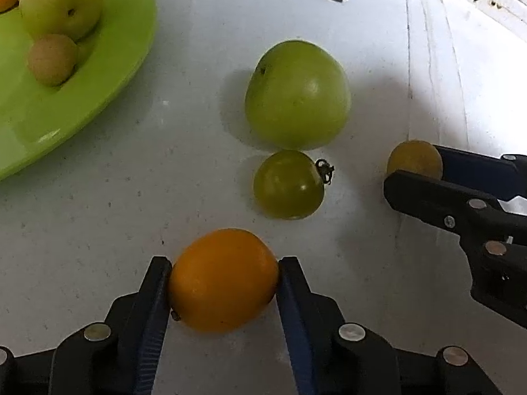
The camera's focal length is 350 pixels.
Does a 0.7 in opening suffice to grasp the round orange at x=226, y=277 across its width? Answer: No
